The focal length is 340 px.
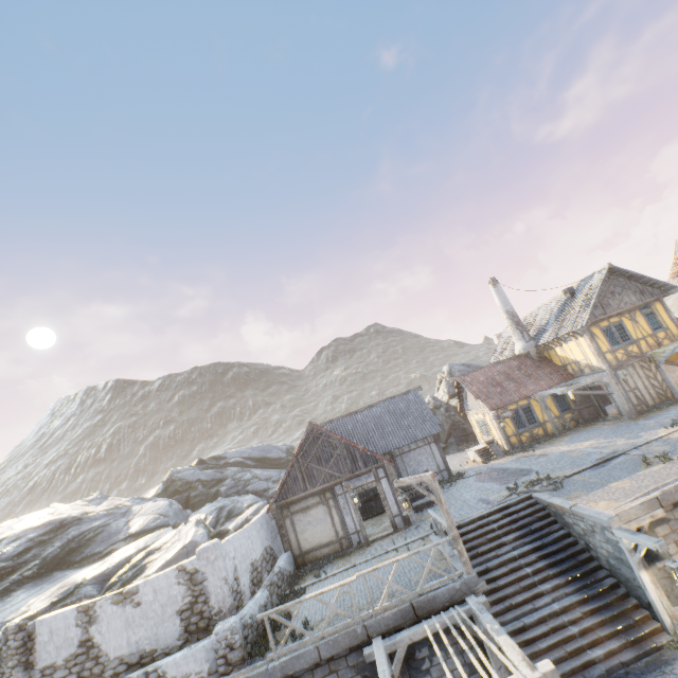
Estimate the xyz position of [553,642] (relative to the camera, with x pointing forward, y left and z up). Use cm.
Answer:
(996, -630, -892)

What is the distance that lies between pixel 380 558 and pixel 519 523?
5.62 m

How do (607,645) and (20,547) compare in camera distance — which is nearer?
(607,645)

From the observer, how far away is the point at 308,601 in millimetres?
12188

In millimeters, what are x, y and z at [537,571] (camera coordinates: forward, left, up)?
(11758, -6889, -8065)

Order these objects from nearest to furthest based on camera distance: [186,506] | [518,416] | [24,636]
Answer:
[24,636] → [518,416] → [186,506]

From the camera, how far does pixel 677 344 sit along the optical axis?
18.7m

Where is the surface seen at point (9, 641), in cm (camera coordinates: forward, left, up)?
(1032, 1005, -921)

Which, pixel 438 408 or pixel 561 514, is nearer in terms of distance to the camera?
pixel 561 514

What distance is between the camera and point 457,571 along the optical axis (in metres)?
10.1

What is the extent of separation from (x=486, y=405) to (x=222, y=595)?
18.5m

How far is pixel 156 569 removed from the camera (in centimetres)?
1418

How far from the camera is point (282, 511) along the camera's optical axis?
15.9 m

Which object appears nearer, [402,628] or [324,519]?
[402,628]

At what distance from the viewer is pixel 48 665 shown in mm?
10258

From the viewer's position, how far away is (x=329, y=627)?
963 centimetres

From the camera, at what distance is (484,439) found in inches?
982

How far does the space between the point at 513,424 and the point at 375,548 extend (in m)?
13.1

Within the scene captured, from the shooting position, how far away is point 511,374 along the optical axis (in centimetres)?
2464

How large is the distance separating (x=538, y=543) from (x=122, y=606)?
14.3m

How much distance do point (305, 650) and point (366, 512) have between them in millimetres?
10542

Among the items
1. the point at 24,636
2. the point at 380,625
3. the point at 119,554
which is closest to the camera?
the point at 380,625

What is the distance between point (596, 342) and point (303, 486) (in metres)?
19.4
